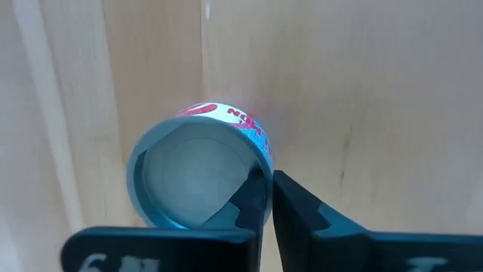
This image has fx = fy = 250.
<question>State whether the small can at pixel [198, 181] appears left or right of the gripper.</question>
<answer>left</answer>
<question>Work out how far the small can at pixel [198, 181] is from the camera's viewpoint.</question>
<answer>about 4.6 inches</answer>
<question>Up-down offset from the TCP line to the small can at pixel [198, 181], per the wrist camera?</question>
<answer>down 0.2 inches</answer>
